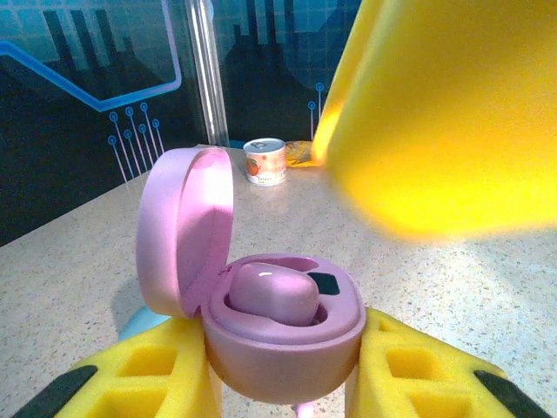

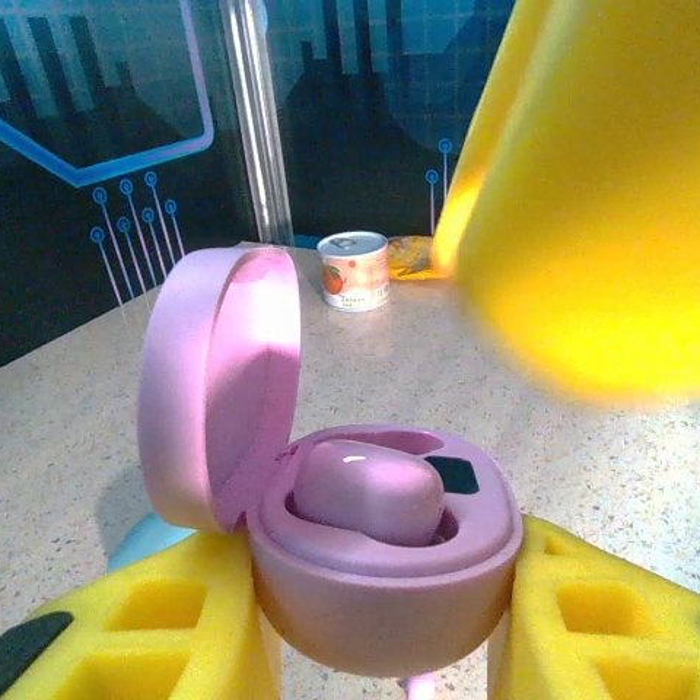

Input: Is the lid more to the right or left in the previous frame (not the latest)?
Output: left
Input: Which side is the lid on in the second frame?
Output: left
